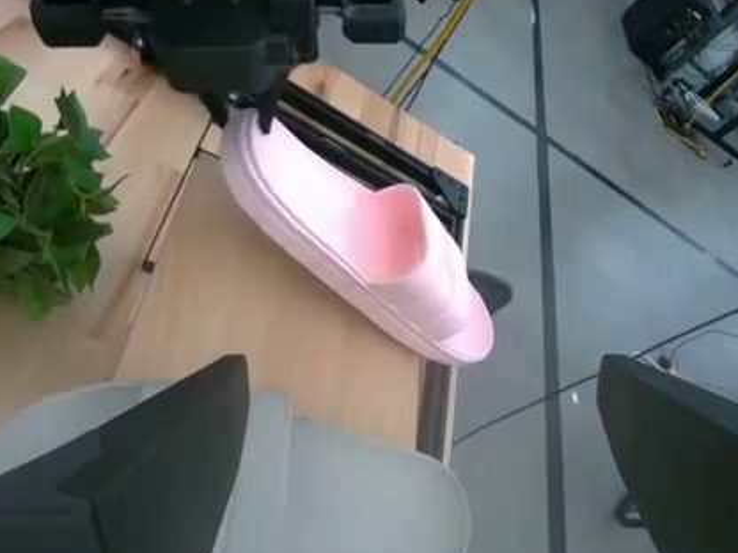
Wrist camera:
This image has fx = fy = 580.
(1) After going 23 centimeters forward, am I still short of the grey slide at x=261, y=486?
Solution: No
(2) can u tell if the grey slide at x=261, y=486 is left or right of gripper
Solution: Left
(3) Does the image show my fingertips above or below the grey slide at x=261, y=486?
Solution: Above
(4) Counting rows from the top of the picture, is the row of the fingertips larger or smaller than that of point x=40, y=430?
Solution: Smaller
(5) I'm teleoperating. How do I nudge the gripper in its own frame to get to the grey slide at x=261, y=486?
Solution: Left by 6.3 centimeters / down by 12.4 centimeters / forward by 11.2 centimeters
